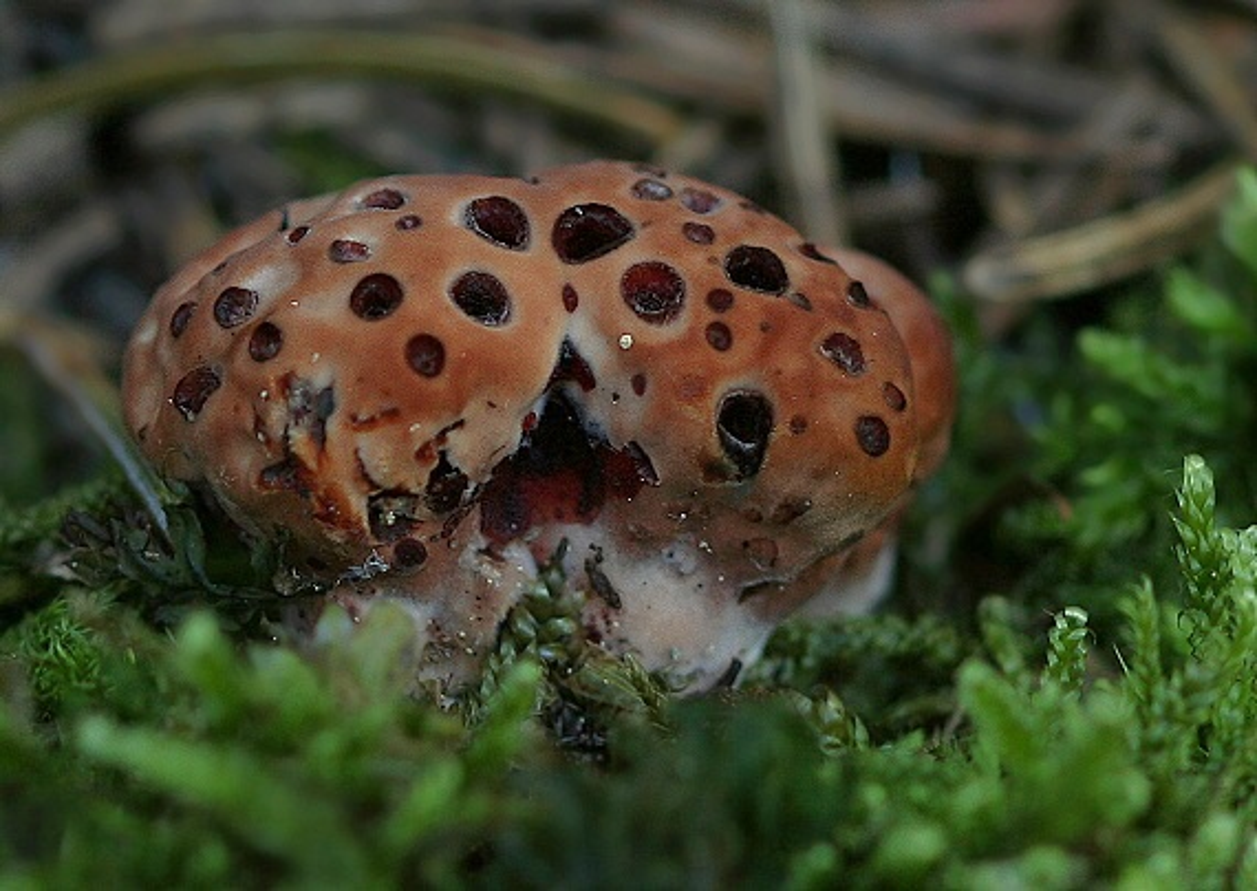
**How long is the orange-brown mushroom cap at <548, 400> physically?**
I make the orange-brown mushroom cap at <548, 400> about 4.5 cm.

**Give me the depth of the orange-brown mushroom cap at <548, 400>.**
Approximately 11.3 cm.

